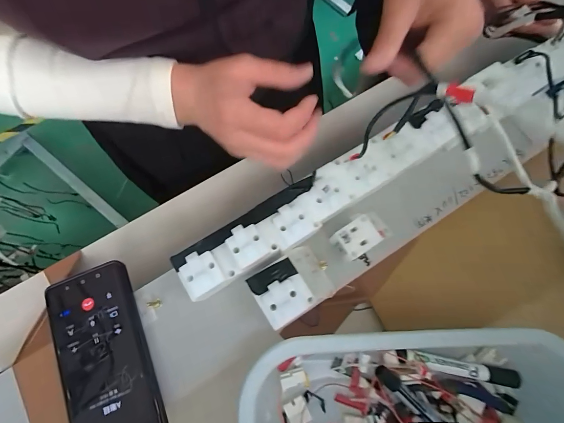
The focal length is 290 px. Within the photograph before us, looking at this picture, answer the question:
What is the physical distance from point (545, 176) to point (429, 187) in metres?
0.105

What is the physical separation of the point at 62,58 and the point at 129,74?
5.5 centimetres

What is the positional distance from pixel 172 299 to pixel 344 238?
18.4 centimetres

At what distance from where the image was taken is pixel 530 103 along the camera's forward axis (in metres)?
0.332

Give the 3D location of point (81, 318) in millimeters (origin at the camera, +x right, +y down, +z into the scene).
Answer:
(-190, 101, 277)

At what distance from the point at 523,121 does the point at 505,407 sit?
32.2cm

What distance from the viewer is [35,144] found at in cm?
131.3

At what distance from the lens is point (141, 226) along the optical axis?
381 mm

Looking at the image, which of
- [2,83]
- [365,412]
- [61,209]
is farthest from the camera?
[61,209]

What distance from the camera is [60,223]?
1185mm

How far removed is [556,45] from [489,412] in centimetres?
42.3

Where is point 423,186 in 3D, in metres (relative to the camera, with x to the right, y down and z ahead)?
(0.162, -0.029, 0.336)

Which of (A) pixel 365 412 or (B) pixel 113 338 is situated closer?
(B) pixel 113 338

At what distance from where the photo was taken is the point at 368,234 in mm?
276

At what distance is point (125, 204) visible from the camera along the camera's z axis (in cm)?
134.2

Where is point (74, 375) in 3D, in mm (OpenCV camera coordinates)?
(-186, 147, 263)

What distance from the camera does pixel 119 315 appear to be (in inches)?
10.89

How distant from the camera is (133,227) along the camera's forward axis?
0.381 meters

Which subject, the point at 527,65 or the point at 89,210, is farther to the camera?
the point at 89,210

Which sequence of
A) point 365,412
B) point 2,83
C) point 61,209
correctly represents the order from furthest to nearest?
point 61,209
point 365,412
point 2,83

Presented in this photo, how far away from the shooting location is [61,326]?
0.276 meters

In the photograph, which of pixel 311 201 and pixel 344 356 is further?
pixel 344 356

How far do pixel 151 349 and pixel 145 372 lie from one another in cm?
2.0
